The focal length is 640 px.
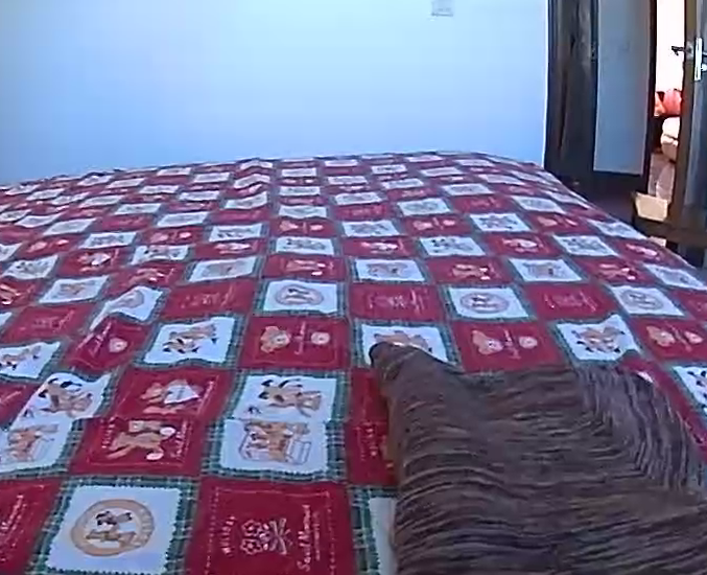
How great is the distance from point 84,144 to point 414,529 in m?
2.13

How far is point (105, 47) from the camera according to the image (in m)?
2.02

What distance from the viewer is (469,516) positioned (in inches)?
12.44

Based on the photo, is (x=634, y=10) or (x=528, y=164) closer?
(x=528, y=164)

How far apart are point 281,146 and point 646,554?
203.4cm

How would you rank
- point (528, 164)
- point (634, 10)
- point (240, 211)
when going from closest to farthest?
point (240, 211), point (528, 164), point (634, 10)

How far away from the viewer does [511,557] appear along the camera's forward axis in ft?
0.94

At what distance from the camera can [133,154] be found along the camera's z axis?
2.13 meters

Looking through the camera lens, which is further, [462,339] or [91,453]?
[462,339]

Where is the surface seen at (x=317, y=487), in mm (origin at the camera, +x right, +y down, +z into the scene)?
(-20, 115, 358)

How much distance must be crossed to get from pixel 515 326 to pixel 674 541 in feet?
0.94

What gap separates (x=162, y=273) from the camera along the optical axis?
2.273ft

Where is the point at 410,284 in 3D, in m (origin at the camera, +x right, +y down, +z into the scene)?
(0.057, -0.003, 0.643)

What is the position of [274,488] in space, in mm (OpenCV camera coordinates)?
(-45, 116, 356)

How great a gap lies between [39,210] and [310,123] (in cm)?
125.8

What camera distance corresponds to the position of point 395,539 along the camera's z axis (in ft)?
1.02

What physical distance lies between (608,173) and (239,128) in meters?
2.77

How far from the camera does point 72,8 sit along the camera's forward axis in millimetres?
1961

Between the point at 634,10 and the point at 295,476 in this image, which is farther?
the point at 634,10

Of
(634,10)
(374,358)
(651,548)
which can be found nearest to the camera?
(651,548)

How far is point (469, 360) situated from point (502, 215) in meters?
0.43

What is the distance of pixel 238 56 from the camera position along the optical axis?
2081mm

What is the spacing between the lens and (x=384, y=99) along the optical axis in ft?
7.12
